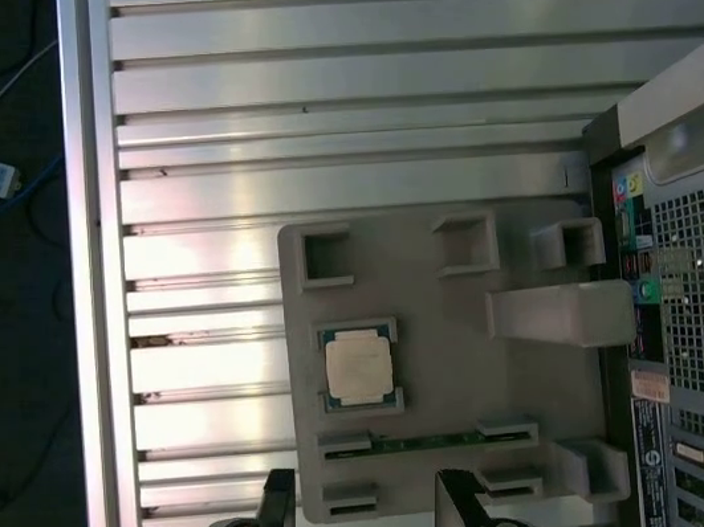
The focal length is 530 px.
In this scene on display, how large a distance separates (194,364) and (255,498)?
103mm

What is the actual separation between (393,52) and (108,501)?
14.79 inches

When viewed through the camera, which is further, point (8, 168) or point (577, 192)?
point (8, 168)

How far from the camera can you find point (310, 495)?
0.348 m

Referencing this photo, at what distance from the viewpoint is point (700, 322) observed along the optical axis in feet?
0.959

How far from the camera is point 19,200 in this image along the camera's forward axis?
1156 millimetres

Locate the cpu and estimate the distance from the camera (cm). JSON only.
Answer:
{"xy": [354, 367], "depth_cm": 34.5}

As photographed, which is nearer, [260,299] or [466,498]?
[466,498]

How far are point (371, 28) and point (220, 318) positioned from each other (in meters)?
0.235

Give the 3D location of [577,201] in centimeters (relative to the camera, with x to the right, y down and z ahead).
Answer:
(16.3, -4.4, 38.7)

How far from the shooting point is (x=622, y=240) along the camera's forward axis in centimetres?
35.8

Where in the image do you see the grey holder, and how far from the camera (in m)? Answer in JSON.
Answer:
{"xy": [443, 362], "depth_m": 0.363}

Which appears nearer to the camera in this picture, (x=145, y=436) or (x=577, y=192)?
(x=145, y=436)

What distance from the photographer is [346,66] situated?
38.5 cm

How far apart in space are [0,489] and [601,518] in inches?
49.37

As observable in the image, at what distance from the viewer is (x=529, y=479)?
1.112ft

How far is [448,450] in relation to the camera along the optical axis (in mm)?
356

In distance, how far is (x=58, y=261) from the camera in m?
1.150

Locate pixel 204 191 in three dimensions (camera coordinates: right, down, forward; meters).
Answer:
(-0.104, -0.051, 0.371)
